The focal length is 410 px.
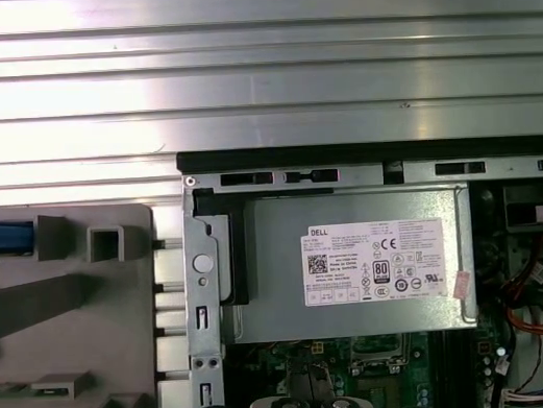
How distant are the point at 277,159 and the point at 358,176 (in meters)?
0.042

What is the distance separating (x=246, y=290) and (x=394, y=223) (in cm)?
8.6

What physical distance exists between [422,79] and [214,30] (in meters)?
0.201

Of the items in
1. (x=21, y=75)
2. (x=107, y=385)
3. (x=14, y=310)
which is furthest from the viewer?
(x=21, y=75)

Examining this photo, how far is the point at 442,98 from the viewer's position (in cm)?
38.4

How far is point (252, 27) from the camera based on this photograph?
1.277 feet

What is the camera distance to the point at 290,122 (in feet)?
1.260

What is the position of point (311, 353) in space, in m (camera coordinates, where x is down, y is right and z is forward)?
(0.128, 0.034, 0.349)

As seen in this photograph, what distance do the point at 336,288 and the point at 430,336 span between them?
18.6 cm

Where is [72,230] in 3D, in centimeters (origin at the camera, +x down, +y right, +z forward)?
(2.4, -17.9, 37.4)

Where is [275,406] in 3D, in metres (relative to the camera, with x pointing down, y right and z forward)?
(0.056, 0.001, 0.112)

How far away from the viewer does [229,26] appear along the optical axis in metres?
0.389

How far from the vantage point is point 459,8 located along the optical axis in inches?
15.32

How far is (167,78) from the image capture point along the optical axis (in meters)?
0.387

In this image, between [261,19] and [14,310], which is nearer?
[14,310]

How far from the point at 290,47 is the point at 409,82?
0.382 feet

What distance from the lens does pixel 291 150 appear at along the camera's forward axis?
0.211m

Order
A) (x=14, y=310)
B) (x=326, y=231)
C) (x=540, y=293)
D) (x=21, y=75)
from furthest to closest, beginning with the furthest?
(x=21, y=75), (x=540, y=293), (x=14, y=310), (x=326, y=231)

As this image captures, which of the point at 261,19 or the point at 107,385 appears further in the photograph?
the point at 261,19

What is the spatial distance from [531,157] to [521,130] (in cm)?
20.2

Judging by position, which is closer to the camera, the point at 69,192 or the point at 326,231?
the point at 326,231

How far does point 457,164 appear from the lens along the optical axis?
0.212m

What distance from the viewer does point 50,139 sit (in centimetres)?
38.5
